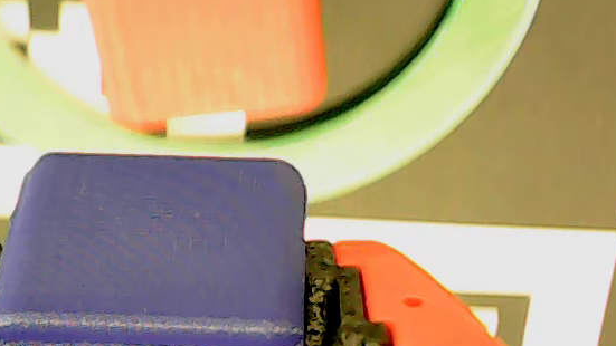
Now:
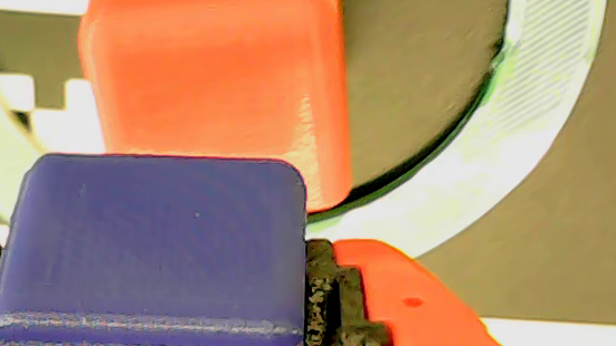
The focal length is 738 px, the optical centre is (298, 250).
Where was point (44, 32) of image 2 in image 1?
out of view
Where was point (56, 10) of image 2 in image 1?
out of view
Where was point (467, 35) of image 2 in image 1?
out of view
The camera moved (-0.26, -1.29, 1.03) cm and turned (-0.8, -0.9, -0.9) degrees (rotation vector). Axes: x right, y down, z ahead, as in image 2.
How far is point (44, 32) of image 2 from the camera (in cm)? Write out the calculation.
Same point in image 1: out of view, so can't triangulate
Depth by eye ≈ 7.5 cm
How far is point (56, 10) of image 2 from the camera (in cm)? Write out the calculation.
Same point in image 1: out of view, so can't triangulate
Depth by eye ≈ 7.3 cm
